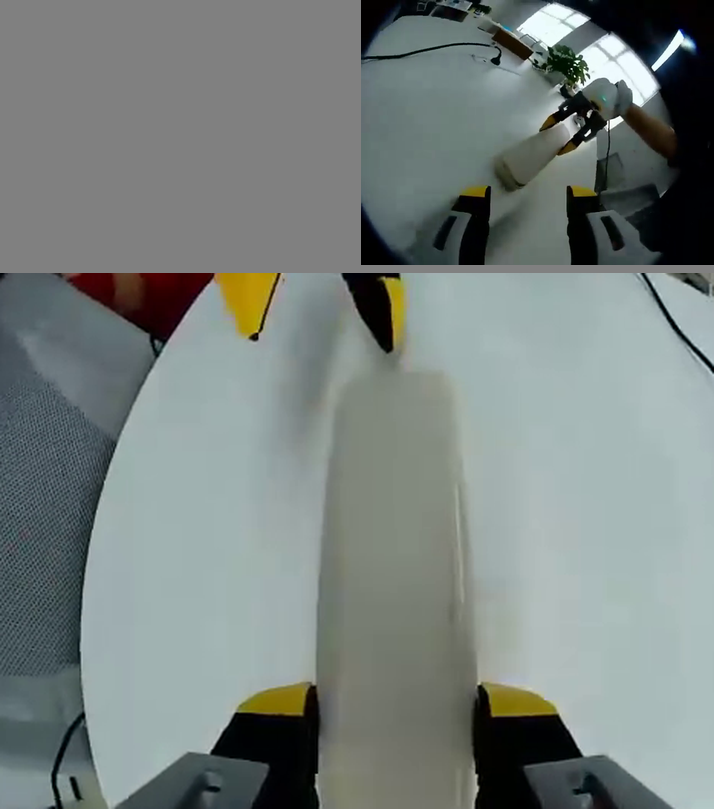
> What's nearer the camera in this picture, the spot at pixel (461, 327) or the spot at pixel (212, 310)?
The spot at pixel (461, 327).
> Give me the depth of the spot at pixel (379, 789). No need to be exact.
10 centimetres.
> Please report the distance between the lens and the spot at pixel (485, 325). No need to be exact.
18 centimetres.
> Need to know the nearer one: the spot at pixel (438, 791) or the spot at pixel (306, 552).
The spot at pixel (438, 791).
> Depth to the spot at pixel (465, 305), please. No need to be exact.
19 centimetres.
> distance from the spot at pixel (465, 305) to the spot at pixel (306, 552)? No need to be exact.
22 centimetres.
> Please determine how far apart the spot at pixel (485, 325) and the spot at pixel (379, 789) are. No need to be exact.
28 centimetres.
